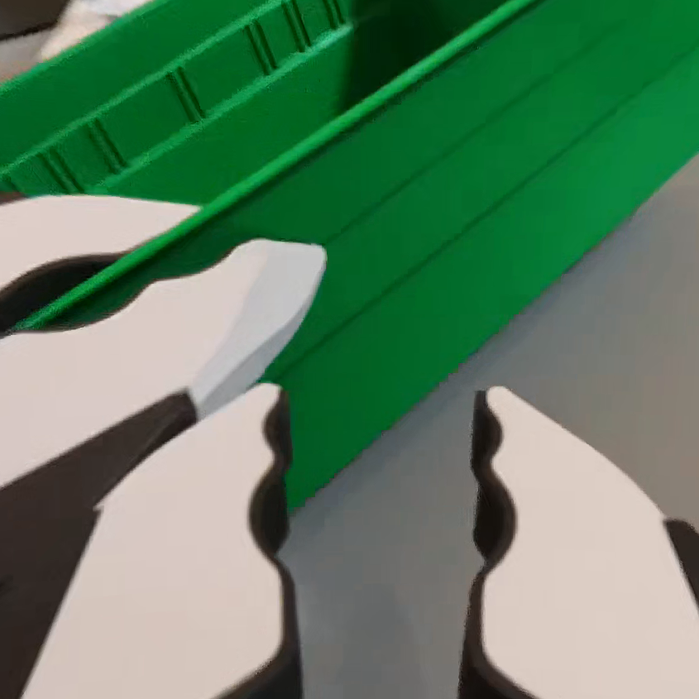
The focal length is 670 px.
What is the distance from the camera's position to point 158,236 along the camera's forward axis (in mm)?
139

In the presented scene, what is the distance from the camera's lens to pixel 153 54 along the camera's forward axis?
32.0 cm

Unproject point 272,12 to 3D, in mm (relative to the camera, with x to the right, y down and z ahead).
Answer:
(-34, -152, 336)

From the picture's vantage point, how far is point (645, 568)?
8.1 cm

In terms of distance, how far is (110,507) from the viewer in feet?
0.309

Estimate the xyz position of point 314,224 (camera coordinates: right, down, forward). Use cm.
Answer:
(-0.7, -2.7, 16.2)

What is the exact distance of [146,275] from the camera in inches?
5.55

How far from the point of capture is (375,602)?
0.752 feet

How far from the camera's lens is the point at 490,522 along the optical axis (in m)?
0.100

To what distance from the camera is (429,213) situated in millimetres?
184

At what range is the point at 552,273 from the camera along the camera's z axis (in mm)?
241
